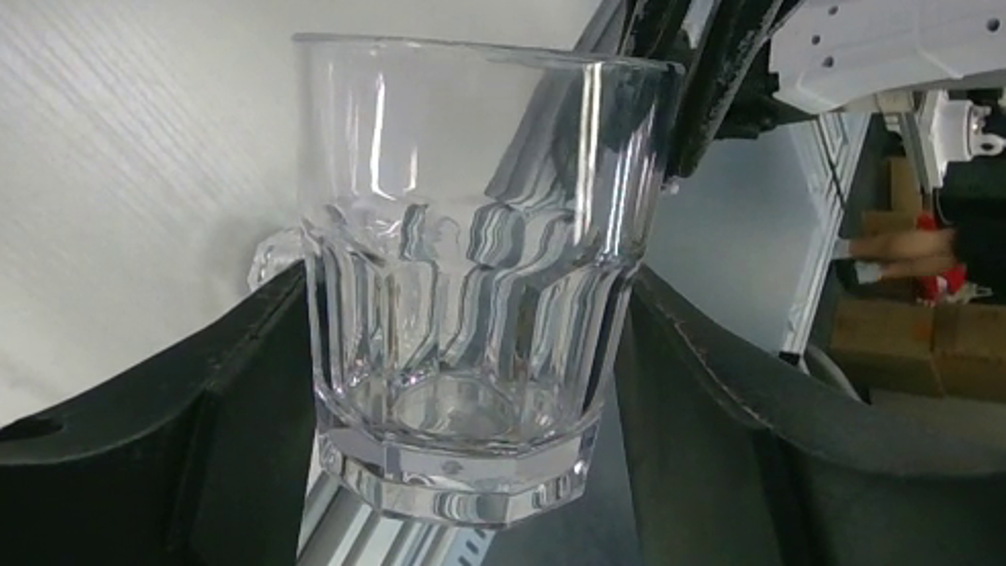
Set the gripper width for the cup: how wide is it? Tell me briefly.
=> Looks like 5.0 centimeters.
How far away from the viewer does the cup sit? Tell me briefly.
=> Roughly 10.5 centimeters from the viewpoint.
